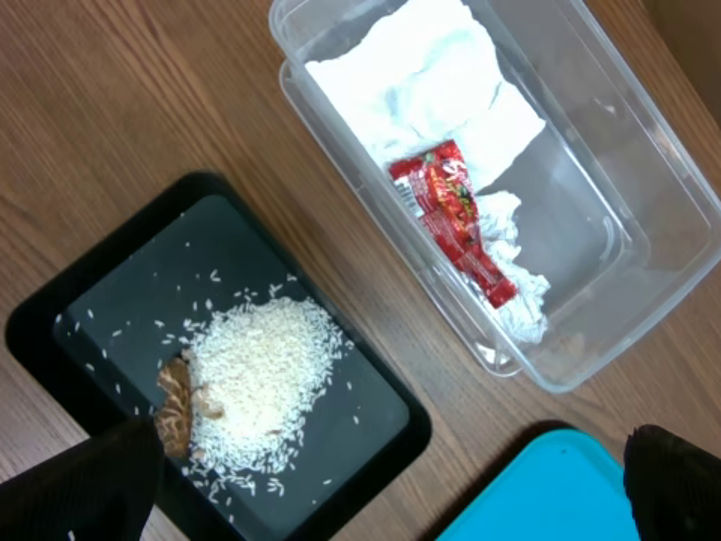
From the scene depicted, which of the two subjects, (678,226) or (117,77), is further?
(117,77)

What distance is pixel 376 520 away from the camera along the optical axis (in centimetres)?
40.2

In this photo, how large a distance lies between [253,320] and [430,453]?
0.605ft

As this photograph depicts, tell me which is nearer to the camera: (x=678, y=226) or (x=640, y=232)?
(x=678, y=226)

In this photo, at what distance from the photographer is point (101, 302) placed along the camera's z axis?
1.276 feet

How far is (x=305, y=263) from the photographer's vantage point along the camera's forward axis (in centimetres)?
40.3

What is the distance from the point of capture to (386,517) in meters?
0.403

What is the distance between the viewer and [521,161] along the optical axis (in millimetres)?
418

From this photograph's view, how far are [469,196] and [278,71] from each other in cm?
18.6

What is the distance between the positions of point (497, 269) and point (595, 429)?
0.186 meters

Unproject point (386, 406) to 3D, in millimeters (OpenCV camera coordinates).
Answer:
(22, 113, 405)

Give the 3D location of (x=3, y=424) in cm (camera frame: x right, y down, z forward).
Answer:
(-26.5, 11.5, 38.1)

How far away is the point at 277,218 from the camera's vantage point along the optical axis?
0.402 meters

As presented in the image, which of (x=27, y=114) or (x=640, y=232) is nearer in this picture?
(x=27, y=114)

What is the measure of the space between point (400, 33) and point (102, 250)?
291 mm

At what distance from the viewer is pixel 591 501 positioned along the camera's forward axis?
0.416m

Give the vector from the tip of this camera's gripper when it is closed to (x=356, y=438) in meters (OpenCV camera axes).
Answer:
(-0.009, 0.103, 0.307)

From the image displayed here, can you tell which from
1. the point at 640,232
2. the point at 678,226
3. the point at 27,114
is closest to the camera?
the point at 678,226

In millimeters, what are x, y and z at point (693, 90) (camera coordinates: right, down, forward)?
(318, -172, 440)

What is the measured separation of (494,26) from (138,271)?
1.177 ft

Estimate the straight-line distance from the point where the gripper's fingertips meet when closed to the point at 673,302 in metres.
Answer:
0.302

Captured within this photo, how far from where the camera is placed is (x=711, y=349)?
1.422 ft

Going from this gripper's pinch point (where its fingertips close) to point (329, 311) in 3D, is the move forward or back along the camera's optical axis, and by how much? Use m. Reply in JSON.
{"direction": "forward", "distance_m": 0.307}

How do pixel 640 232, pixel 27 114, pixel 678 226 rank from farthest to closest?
pixel 640 232
pixel 27 114
pixel 678 226

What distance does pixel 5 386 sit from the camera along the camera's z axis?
1.253 ft

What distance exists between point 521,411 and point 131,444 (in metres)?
0.386

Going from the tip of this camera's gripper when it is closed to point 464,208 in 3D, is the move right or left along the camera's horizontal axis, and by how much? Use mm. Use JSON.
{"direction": "right", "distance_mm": 75}
